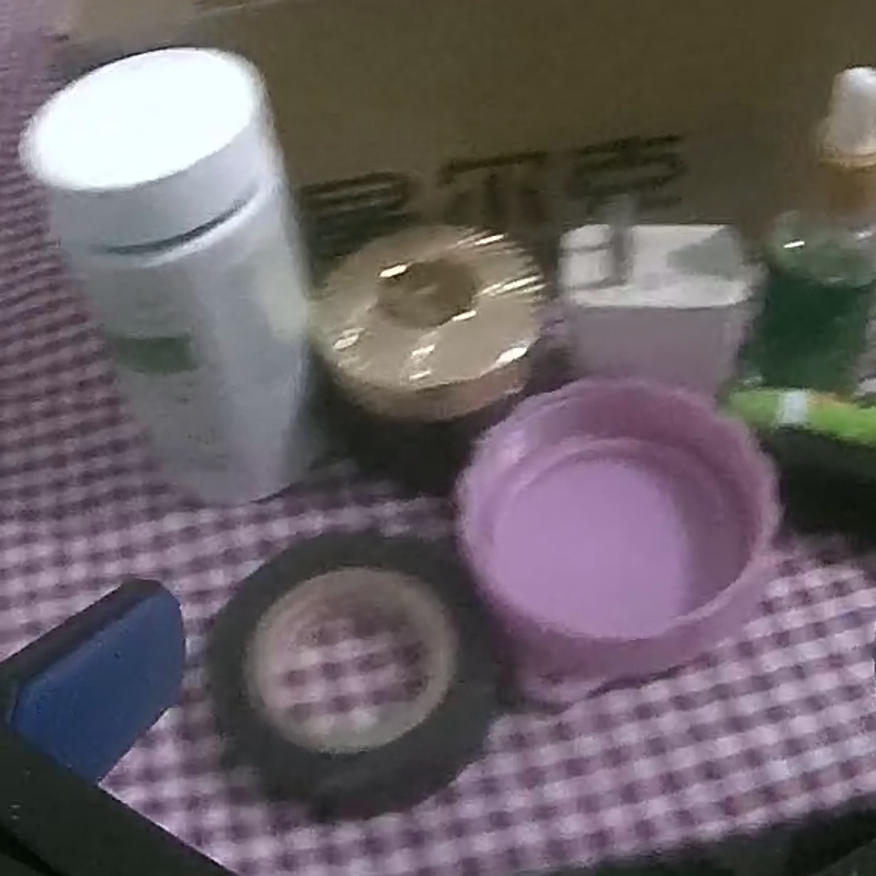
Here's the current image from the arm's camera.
Between the purple lid seen at column 617, row 522 and the small dropper bottle seen at column 826, row 256, the distance is 8.0 cm.
Edge to edge, the white jar spans 4.8 cm.
Looking at the white jar and the small dropper bottle, the one further back is the small dropper bottle.
Relative to the camera, the tape roll seen at column 347, row 768 sits at a depth of 20.8 cm.
